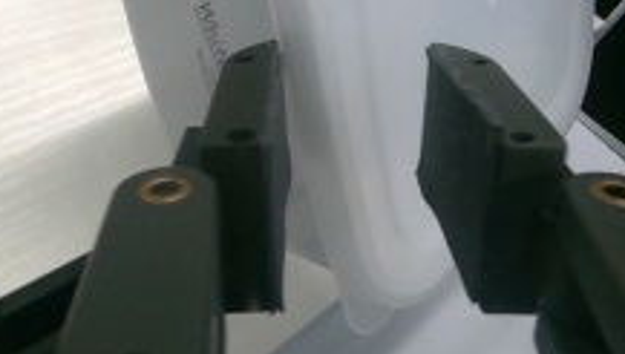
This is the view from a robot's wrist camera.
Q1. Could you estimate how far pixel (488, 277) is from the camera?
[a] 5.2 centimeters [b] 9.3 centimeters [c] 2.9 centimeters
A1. b

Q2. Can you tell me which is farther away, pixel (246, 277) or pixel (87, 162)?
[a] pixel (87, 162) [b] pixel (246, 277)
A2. a

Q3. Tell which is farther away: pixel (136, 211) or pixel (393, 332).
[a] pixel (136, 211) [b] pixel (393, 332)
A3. b

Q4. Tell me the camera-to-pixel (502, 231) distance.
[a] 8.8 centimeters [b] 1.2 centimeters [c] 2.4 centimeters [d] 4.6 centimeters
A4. a

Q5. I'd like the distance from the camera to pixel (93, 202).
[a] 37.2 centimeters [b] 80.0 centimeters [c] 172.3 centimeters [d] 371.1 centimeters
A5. a

